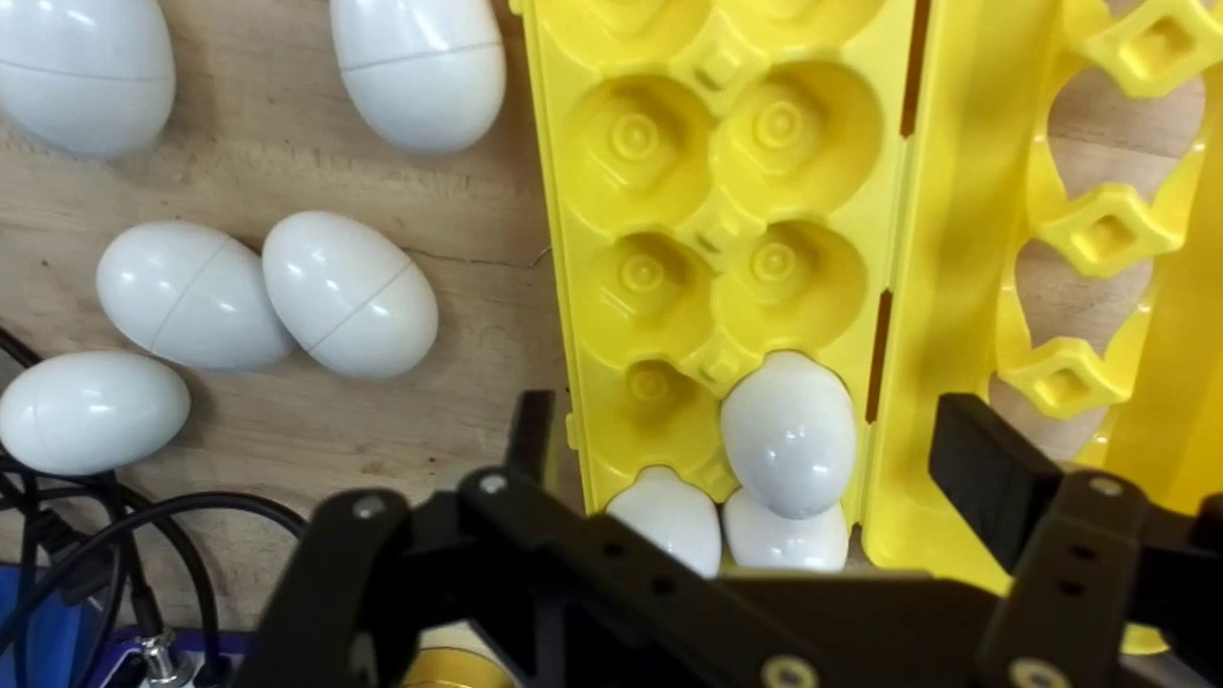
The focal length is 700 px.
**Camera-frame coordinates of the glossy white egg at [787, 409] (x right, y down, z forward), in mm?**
(55, 20, 226)

